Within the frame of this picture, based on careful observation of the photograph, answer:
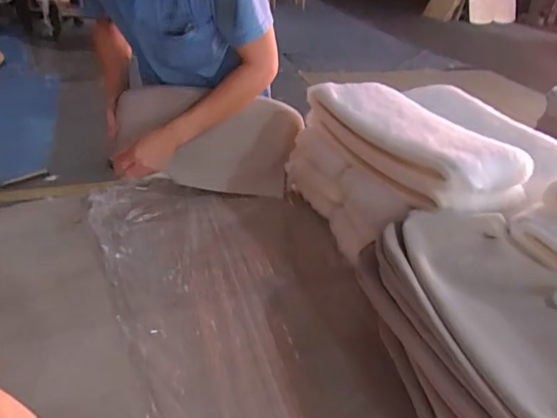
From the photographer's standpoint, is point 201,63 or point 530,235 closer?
point 530,235

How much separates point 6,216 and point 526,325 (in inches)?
39.22

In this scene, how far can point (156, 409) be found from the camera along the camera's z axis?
2.249 ft

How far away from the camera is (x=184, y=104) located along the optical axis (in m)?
1.141

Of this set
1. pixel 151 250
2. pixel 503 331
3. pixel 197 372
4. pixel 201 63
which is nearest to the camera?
pixel 503 331

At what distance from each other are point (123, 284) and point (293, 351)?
33.3cm

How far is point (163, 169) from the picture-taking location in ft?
3.711

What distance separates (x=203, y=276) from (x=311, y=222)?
0.269 m

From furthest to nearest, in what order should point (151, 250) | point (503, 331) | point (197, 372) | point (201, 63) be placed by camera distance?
1. point (201, 63)
2. point (151, 250)
3. point (197, 372)
4. point (503, 331)

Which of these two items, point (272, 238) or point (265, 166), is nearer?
point (272, 238)

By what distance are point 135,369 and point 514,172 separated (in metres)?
0.673

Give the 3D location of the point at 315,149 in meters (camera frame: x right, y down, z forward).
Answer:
(0.082, -0.132, 1.081)

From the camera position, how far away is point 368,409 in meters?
0.704

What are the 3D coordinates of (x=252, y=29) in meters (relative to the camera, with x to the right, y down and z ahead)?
(-0.052, -0.364, 0.986)

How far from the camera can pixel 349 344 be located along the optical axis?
821 millimetres

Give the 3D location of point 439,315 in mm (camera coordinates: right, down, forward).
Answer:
(204, 134, 616)

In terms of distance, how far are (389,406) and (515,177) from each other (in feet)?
1.367

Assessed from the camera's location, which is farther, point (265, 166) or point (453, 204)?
point (265, 166)

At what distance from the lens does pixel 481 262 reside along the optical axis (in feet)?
2.396

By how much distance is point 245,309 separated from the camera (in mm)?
844

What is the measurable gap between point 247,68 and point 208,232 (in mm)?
366

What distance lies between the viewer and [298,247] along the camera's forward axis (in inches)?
39.52

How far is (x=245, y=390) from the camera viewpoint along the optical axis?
2.344ft
